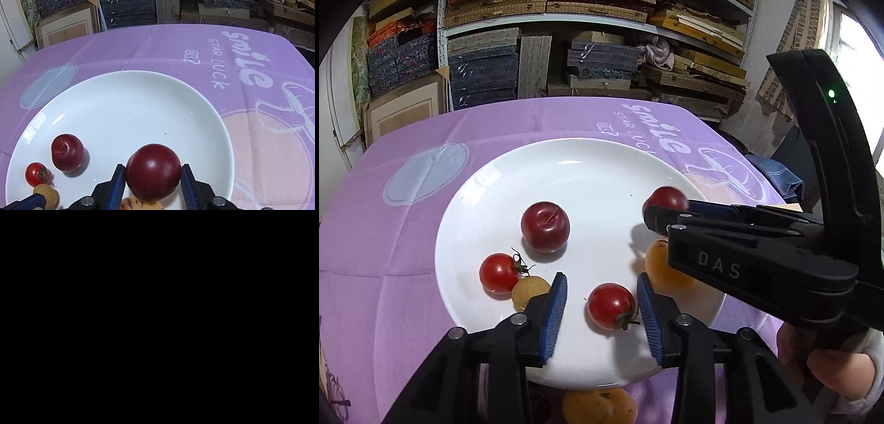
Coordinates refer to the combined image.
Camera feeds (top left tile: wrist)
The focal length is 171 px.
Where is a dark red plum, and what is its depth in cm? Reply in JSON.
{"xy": [153, 172], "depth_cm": 10.7}
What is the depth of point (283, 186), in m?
0.135
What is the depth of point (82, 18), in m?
0.961
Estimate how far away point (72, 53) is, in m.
0.414
